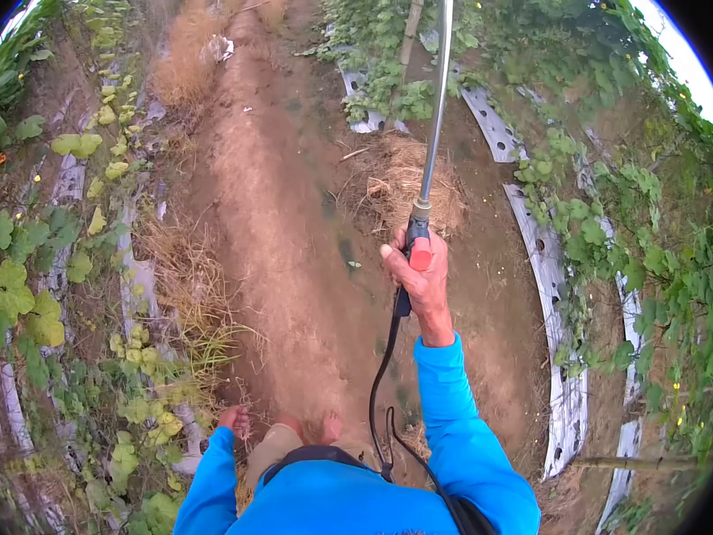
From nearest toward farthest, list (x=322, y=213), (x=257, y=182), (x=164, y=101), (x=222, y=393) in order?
(x=222, y=393) < (x=257, y=182) < (x=322, y=213) < (x=164, y=101)

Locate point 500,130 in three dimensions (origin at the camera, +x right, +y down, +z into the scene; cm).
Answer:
(151.5, -143.8, 230.5)

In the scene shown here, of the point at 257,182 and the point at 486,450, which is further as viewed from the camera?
the point at 257,182

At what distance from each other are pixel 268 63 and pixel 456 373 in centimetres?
355.4

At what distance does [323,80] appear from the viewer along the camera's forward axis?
2.43m

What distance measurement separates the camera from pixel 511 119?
235.8cm

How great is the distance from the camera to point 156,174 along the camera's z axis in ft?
5.92

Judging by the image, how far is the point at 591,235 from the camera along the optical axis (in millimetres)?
1254

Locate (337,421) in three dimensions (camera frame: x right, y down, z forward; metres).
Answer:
(-0.087, 0.764, 1.207)

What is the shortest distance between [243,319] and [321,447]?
3.437 ft

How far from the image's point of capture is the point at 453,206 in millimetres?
1672

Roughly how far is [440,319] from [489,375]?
59.71 inches

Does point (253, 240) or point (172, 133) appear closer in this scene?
point (253, 240)

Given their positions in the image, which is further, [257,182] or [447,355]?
[257,182]

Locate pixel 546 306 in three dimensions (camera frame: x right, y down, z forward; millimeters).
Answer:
(1467, 276, 1710)

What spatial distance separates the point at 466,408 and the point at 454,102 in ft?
10.21

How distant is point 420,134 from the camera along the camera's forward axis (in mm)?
2242

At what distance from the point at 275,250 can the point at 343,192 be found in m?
0.68

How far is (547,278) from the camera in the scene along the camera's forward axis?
1788 mm

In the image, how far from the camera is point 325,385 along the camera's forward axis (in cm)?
129.1

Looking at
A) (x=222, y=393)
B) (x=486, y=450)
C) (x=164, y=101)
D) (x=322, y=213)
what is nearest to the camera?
(x=486, y=450)

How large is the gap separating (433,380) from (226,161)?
2.01 metres

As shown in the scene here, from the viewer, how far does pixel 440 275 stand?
31.3 centimetres
